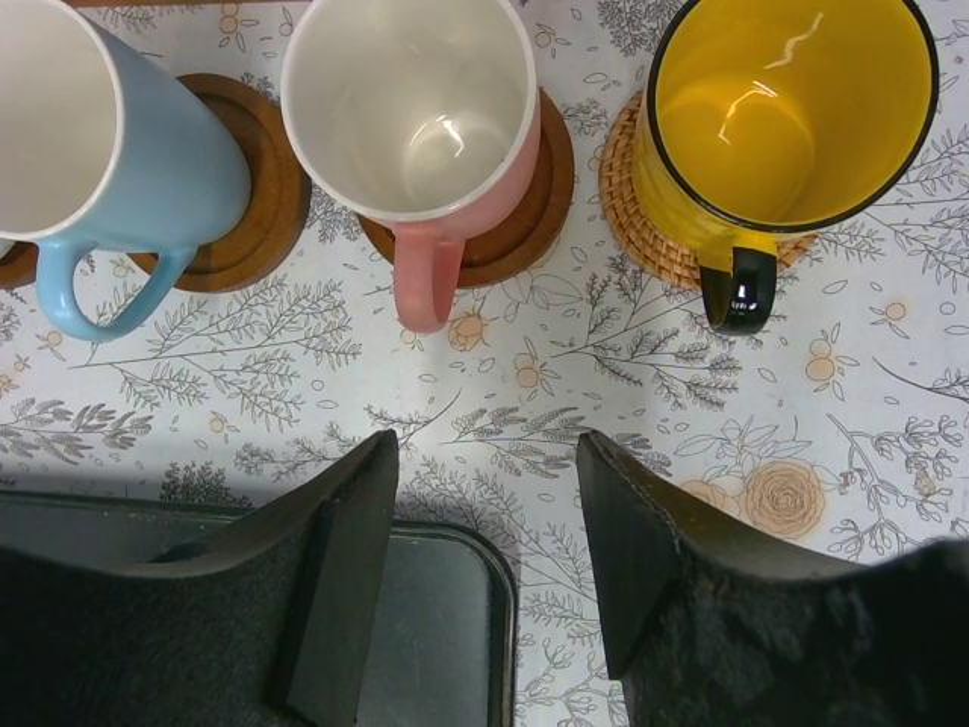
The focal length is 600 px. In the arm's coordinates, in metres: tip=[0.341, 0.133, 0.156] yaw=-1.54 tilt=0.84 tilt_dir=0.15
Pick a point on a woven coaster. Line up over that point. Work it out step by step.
Woven coaster: pixel (671, 261)
Where the gripper would land: (530, 395)
Offset right in the image ≈ 0.067 m
Offset up in the image ≈ 0.064 m
Image right, in the arm's axes = (cos(yaw), sin(yaw)) = (cos(-1.54), sin(-1.54)) = (0.031, -1.000)
Image up, in the arm's axes = (-sin(yaw), cos(yaw)) = (1.000, 0.031)
Move = offset right × image right + offset up × image up = 0.067 × (0.031, -1.000) + 0.064 × (1.000, 0.031) = (0.066, -0.065) m
New position = tip + move = (0.341, 0.133) + (0.066, -0.065) = (0.407, 0.068) m
Length of the move = √(0.066² + (-0.065)²) = 0.093 m
Lined up before moving (within 0.02 m)? 0.093 ≥ 0.02, so no
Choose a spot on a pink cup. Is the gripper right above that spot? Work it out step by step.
Pink cup: pixel (412, 120)
Where the gripper would land: (530, 395)
Offset right in the image ≈ -0.052 m
Offset up in the image ≈ 0.129 m
Image right, in the arm's axes = (cos(yaw), sin(yaw)) = (cos(-1.54), sin(-1.54)) = (0.031, -1.000)
Image up, in the arm's axes = (-sin(yaw), cos(yaw)) = (1.000, 0.031)
Move = offset right × image right + offset up × image up = -0.052 × (0.031, -1.000) + 0.129 × (1.000, 0.031) = (0.127, 0.056) m
New position = tip + move = (0.341, 0.133) + (0.127, 0.056) = (0.468, 0.189) m
Length of the move = √(0.127² + 0.056²) = 0.139 m
Lined up (within 0.02 m)? 0.139 ≥ 0.02, so no
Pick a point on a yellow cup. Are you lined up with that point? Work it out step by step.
Yellow cup: pixel (789, 109)
Where the gripper would land: (530, 395)
Offset right in the image ≈ 0.116 m
Offset up in the image ≈ 0.127 m
Image right, in the arm's axes = (cos(yaw), sin(yaw)) = (cos(-1.54), sin(-1.54)) = (0.031, -1.000)
Image up, in the arm's axes = (-sin(yaw), cos(yaw)) = (1.000, 0.031)
Move = offset right × image right + offset up × image up = 0.116 × (0.031, -1.000) + 0.127 × (1.000, 0.031) = (0.131, -0.112) m
New position = tip + move = (0.341, 0.133) + (0.131, -0.112) = (0.472, 0.021) m
Length of the move = √(0.131² + (-0.112)²) = 0.172 m
Lined up (within 0.02 m)? 0.172 ≥ 0.02, so no
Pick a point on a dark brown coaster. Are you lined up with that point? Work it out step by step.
Dark brown coaster: pixel (239, 258)
Where the gripper would land: (530, 395)
Offset right in the image ≈ -0.146 m
Offset up in the image ≈ 0.070 m
Image right, in the arm's axes = (cos(yaw), sin(yaw)) = (cos(-1.54), sin(-1.54)) = (0.031, -1.000)
Image up, in the arm's axes = (-sin(yaw), cos(yaw)) = (1.000, 0.031)
Move = offset right × image right + offset up × image up = -0.146 × (0.031, -1.000) + 0.070 × (1.000, 0.031) = (0.065, 0.148) m
New position = tip + move = (0.341, 0.133) + (0.065, 0.148) = (0.406, 0.281) m
Length of the move = √(0.065² + 0.148²) = 0.162 m
Lined up (within 0.02 m)? 0.162 ≥ 0.02, so no
